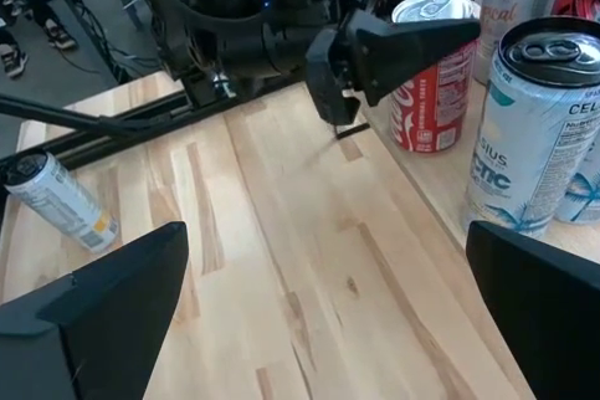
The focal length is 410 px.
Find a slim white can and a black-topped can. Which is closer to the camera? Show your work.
Slim white can: pixel (40, 181), depth ≈ 44.0 cm
Black-topped can: pixel (562, 56), depth ≈ 18.4 cm
Compare the depths: 18.4 < 44.0
Answer: black-topped can
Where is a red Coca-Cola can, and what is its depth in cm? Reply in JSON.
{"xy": [429, 102], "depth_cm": 30.3}
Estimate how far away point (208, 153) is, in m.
0.626
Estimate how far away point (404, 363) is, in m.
0.390
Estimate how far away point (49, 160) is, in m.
0.449
